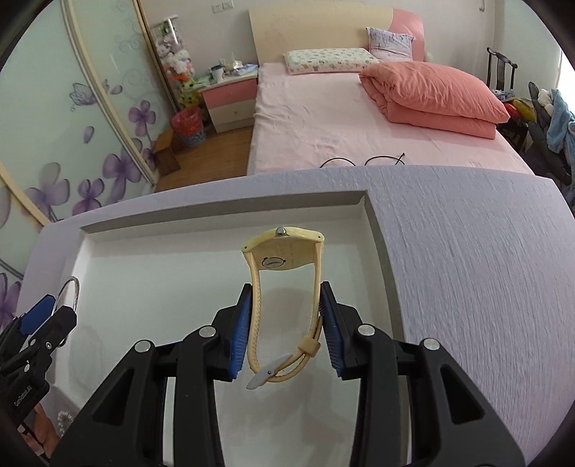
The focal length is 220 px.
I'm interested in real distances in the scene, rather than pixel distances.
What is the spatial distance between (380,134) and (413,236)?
0.742 meters

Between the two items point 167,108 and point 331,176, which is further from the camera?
point 167,108

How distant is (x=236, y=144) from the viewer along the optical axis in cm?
155.0

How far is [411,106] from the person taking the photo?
676 millimetres

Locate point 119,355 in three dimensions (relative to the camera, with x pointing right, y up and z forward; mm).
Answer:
(-151, -110, 134)

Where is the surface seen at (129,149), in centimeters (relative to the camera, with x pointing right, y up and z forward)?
(-107.1, 56.8, 115.2)

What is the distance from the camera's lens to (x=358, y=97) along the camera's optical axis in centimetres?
94.5

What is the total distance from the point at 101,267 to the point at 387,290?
28.5 cm

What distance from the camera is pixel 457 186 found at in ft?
0.630

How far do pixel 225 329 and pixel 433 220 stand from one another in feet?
0.637

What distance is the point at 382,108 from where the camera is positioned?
2.760ft

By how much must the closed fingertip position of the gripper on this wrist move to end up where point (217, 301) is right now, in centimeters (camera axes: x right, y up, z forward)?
(-5.4, -1.5, 2.8)

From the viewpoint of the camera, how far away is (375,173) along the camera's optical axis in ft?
0.702

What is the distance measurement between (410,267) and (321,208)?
8.7 cm

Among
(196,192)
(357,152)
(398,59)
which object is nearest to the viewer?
(196,192)

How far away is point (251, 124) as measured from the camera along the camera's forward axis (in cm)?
165.7

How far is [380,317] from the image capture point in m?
0.129

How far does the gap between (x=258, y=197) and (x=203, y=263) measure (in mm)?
73

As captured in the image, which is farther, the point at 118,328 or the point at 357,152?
the point at 357,152

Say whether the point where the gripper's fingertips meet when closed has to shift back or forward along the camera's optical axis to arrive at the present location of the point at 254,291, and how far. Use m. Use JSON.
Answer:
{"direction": "back", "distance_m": 0.021}

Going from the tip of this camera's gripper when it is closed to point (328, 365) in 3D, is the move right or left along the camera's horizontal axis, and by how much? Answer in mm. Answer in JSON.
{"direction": "right", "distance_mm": 26}

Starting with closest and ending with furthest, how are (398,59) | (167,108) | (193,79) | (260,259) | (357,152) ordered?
(260,259) → (357,152) → (398,59) → (193,79) → (167,108)

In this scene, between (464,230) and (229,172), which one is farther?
(229,172)

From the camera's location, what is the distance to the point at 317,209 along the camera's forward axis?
0.569 feet

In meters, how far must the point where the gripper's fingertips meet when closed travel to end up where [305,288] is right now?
0.029

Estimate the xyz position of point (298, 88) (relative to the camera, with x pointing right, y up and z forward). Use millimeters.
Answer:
(68, 817, 1059)

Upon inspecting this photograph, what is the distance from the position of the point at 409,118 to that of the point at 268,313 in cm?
96.3
